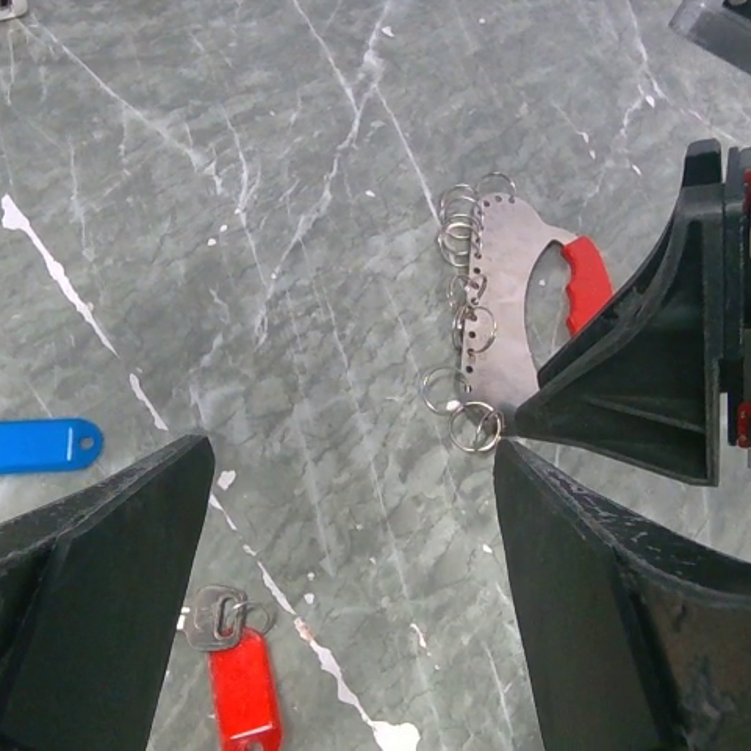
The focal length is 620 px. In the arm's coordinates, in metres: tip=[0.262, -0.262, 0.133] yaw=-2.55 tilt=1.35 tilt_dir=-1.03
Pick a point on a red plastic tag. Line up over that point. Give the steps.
Red plastic tag: pixel (243, 689)
Where the gripper would land: (312, 553)
Offset right in the picture ≈ -0.024 m
Offset up in the picture ≈ -0.052 m
Picture right, in the arm's axes = (cos(yaw), sin(yaw)) = (cos(-2.55), sin(-2.55)) = (-0.830, -0.558)
Picture up, in the arm's axes = (-sin(yaw), cos(yaw)) = (0.558, -0.830)
Move = offset right × picture right + offset up × picture up = -0.024 × (-0.830, -0.558) + (-0.052) × (0.558, -0.830) = (-0.009, 0.057) m
Goal = tip + move = (0.262, -0.262) + (-0.009, 0.057) = (0.253, -0.205) m
Distance to move = √((-0.009)² + 0.057²) = 0.058 m
Already lined up (within 0.02 m)? 0.058 ≥ 0.02, so no
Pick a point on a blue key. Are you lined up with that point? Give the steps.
Blue key: pixel (10, 446)
Where the gripper would land: (312, 553)
Offset right in the picture ≈ -0.123 m
Offset up in the picture ≈ 0.032 m
Picture right, in the arm's axes = (cos(yaw), sin(yaw)) = (cos(-2.55), sin(-2.55)) = (-0.830, -0.558)
Picture up, in the arm's axes = (-sin(yaw), cos(yaw)) = (0.558, -0.830)
Move = offset right × picture right + offset up × picture up = -0.123 × (-0.830, -0.558) + 0.032 × (0.558, -0.830) = (0.120, 0.042) m
Goal = tip + move = (0.262, -0.262) + (0.120, 0.042) = (0.382, -0.220) m
Distance to move = √(0.120² + 0.042²) = 0.127 m
Lined up (within 0.02 m)? 0.127 ≥ 0.02, so no
